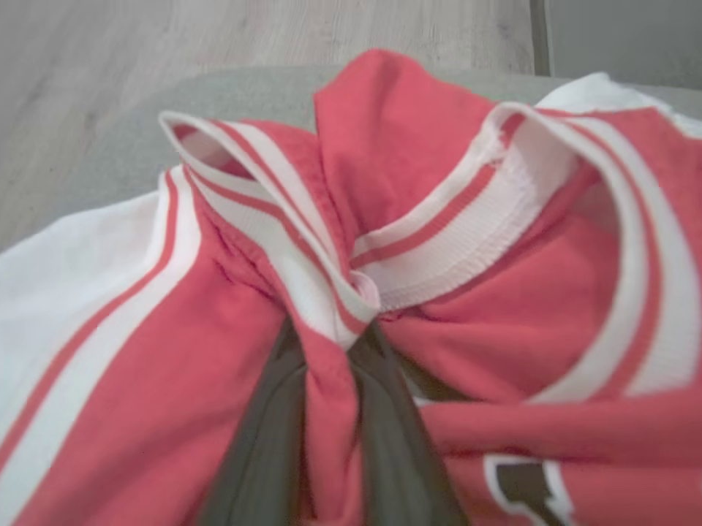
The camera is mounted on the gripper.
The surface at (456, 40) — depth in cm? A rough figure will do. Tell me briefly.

73 centimetres.

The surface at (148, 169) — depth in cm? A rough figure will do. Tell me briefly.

17 centimetres.

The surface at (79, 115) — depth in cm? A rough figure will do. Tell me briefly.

69 centimetres.

